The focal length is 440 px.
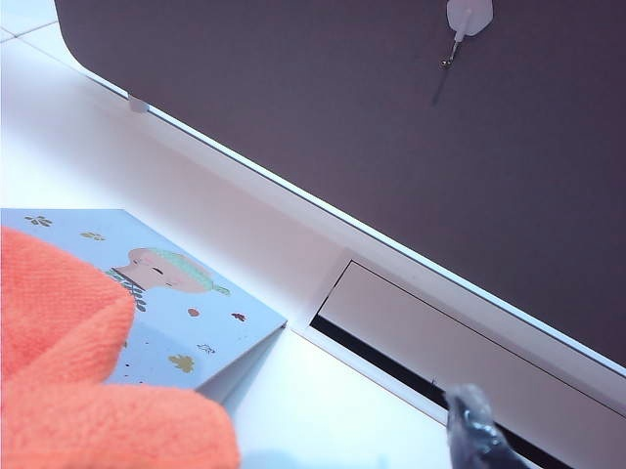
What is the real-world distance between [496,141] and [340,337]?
0.214 metres

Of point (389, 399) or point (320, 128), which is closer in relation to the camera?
point (389, 399)

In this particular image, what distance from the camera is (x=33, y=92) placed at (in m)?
0.519

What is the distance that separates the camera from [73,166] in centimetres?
46.4

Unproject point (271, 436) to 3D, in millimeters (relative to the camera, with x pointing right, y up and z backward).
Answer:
(-36, -155, -341)

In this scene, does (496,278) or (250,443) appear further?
(496,278)

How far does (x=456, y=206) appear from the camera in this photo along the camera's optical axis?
40.5 centimetres

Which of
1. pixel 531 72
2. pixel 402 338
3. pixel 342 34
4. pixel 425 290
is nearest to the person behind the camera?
pixel 531 72

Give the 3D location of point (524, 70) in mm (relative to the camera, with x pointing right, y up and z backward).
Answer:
(143, 112, -310)

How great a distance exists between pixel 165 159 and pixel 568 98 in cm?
39.4

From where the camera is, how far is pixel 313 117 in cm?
41.9

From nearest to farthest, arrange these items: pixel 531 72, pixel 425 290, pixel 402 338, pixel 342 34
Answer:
pixel 531 72 → pixel 342 34 → pixel 402 338 → pixel 425 290

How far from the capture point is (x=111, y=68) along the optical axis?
0.508m

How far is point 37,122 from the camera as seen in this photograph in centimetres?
49.1

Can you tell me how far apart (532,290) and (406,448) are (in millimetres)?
191

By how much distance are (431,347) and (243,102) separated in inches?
11.93

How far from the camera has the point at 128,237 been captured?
382mm

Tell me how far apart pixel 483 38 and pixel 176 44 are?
0.291m

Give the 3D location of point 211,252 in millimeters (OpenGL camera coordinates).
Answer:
(-105, -19, -435)

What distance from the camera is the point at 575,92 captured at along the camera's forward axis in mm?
303

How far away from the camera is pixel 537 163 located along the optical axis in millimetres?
346

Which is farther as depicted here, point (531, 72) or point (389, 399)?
point (389, 399)

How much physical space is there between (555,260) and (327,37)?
27.3 cm
